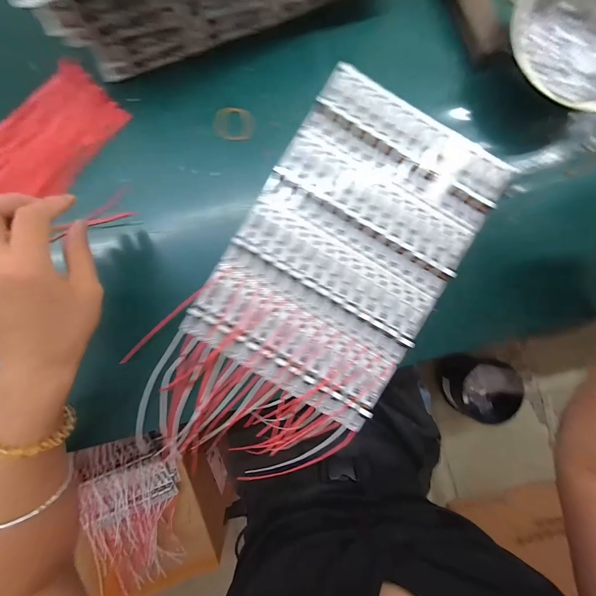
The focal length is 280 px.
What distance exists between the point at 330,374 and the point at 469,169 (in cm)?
24.3

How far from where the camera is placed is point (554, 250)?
271 millimetres

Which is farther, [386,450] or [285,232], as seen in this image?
[386,450]

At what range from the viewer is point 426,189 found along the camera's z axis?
280mm

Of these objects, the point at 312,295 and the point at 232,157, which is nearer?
the point at 312,295

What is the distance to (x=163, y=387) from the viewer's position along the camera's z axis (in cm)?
26.7

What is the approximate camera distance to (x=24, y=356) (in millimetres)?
197

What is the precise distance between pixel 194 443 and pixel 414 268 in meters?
0.267

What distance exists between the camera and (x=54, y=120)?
0.859 feet

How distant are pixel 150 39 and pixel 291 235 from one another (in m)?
0.212

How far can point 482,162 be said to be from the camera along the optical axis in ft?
0.921

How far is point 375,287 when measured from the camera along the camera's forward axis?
274 mm

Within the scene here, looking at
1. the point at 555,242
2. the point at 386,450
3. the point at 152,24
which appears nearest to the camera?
the point at 152,24

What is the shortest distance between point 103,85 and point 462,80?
1.211ft

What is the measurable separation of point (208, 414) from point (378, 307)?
193mm

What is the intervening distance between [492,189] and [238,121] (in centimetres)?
25.6

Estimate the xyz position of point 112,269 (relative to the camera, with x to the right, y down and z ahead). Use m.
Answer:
(-0.221, -0.034, 0.340)

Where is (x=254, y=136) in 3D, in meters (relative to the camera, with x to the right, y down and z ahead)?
(-0.060, -0.221, 0.390)

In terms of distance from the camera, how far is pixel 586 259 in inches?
10.41

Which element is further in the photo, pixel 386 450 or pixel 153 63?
pixel 386 450

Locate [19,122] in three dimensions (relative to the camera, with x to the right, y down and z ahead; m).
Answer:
(-0.256, -0.162, 0.263)

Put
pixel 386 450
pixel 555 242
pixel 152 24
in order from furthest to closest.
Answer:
pixel 386 450
pixel 555 242
pixel 152 24

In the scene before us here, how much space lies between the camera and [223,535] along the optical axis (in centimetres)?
26.7
